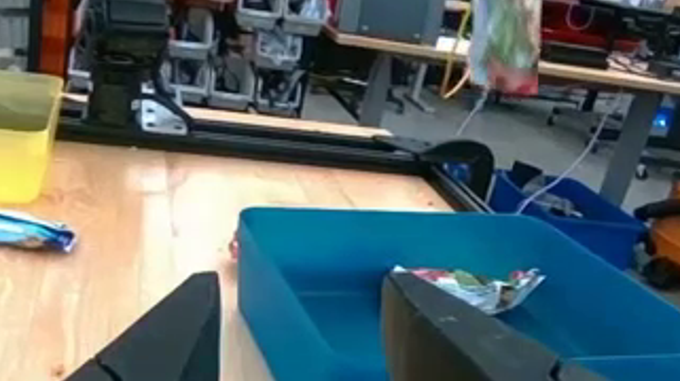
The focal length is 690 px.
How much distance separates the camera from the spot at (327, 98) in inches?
Around 116.0 inches
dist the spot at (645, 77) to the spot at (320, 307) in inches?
Around 104.0 inches
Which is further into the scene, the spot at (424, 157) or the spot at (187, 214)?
The spot at (424, 157)
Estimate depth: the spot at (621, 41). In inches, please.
Around 133.4 inches
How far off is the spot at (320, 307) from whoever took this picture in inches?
Around 20.0 inches
